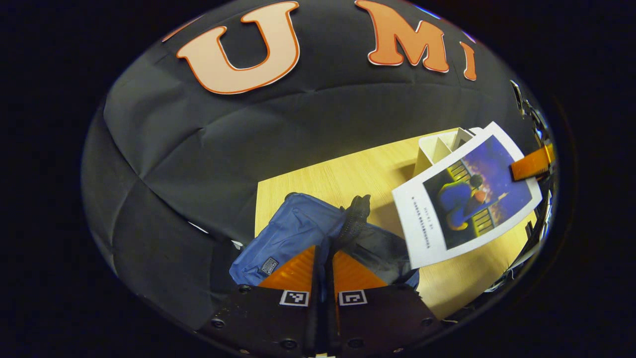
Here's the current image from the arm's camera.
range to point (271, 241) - 0.339 m
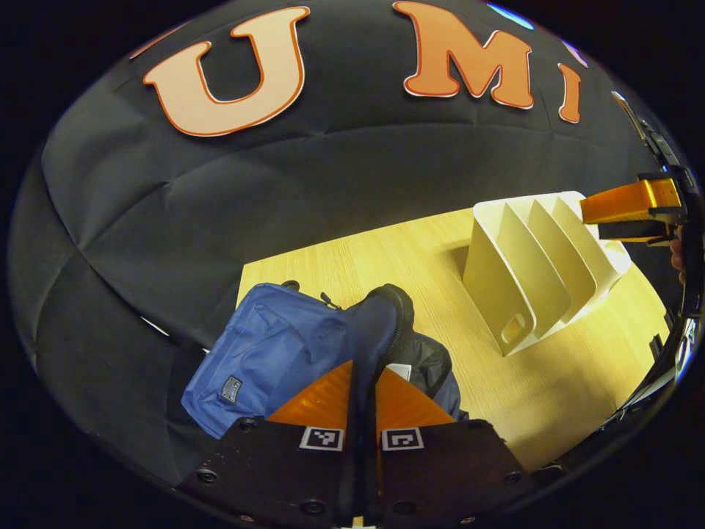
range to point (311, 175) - 0.466 m
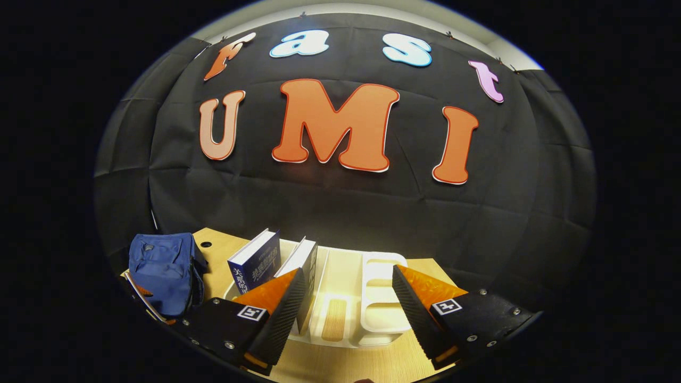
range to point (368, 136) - 0.445 m
